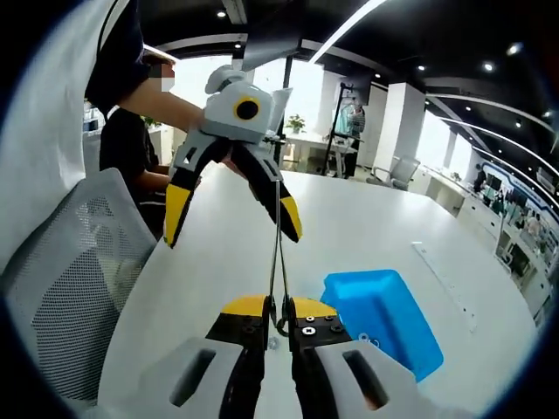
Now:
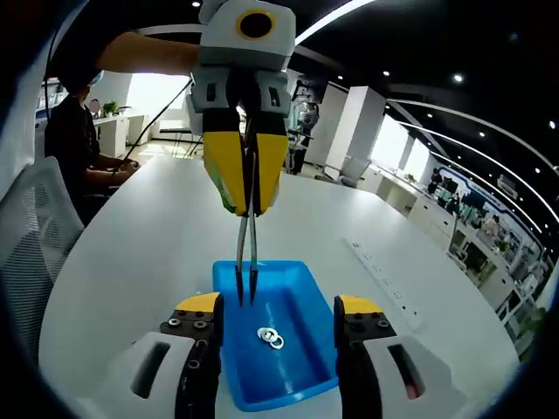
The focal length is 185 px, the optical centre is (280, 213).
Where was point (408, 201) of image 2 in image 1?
[456, 201]
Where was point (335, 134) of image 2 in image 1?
[381, 135]
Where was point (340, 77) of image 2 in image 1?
[377, 75]
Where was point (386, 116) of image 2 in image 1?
[427, 112]
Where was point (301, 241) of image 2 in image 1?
[379, 249]
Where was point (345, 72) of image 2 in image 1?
[382, 69]
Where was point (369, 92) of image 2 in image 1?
[408, 89]
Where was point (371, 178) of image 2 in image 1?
[420, 179]
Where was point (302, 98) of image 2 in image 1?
[348, 100]
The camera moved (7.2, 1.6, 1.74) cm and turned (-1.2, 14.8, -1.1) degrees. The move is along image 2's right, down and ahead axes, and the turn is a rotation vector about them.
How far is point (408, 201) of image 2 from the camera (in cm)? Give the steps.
Same point in image 1: (456, 201)
Lens distortion: too large to triangulate
Depth ≈ 274.5 cm
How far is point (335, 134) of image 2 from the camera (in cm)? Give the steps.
Same point in image 1: (381, 135)
Lens distortion: too large to triangulate
Depth ≈ 415.5 cm
